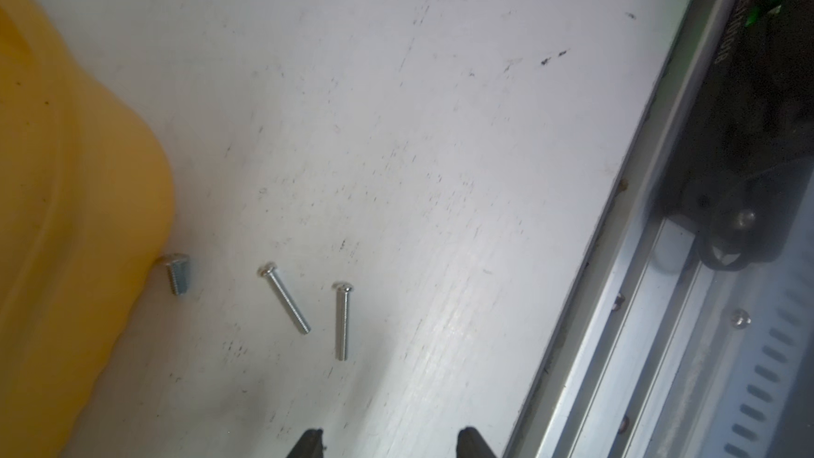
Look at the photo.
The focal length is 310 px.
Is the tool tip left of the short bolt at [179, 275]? no
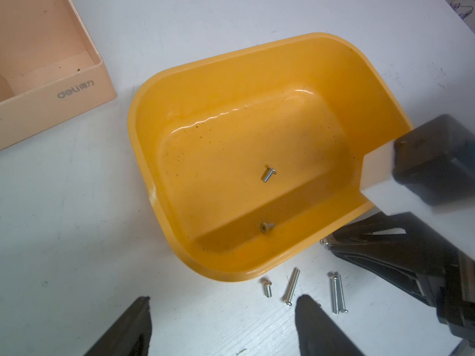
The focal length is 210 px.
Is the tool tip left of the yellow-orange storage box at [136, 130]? no
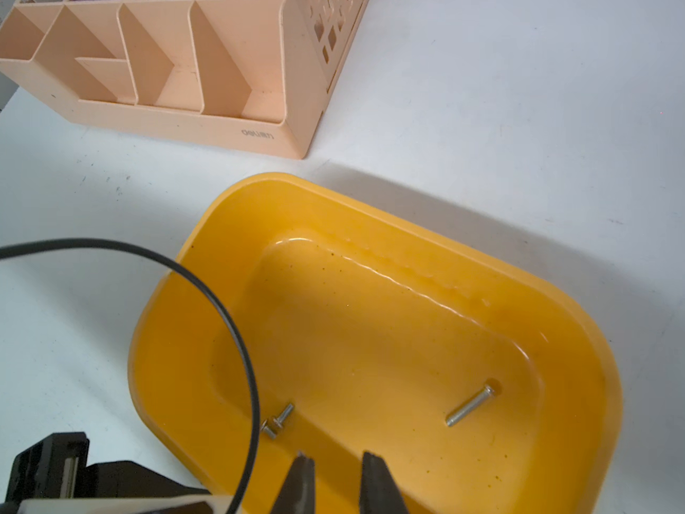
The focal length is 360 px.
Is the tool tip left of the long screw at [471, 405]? yes
